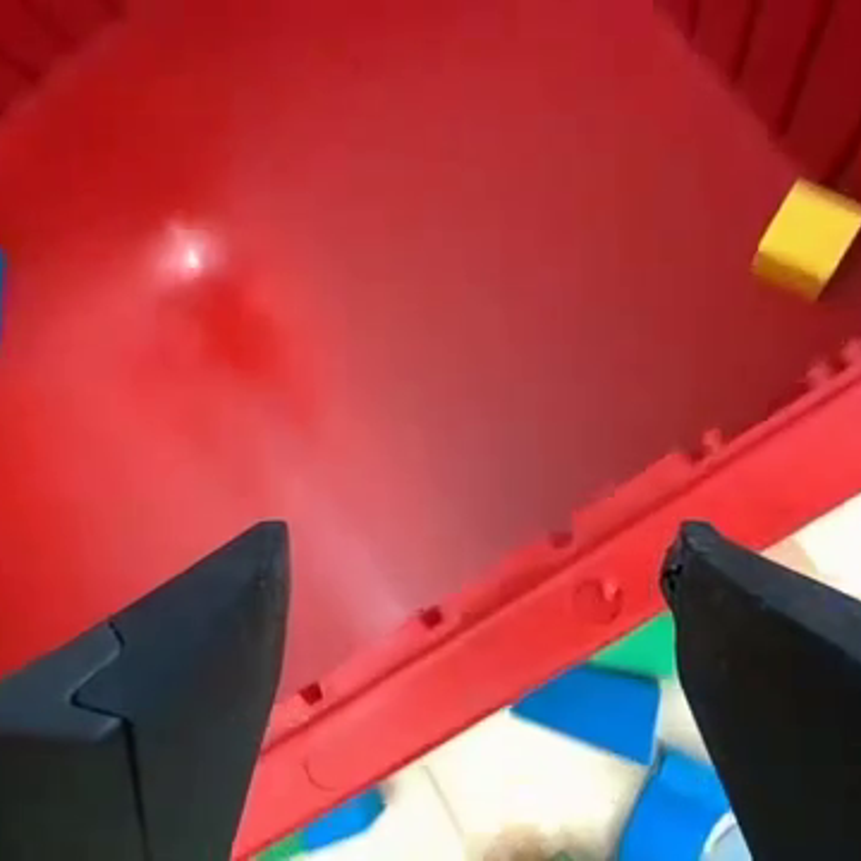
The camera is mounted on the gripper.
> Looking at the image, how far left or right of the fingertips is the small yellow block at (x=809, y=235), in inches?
5.7 to the right
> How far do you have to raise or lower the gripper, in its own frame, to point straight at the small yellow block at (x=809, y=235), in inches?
0.7 up
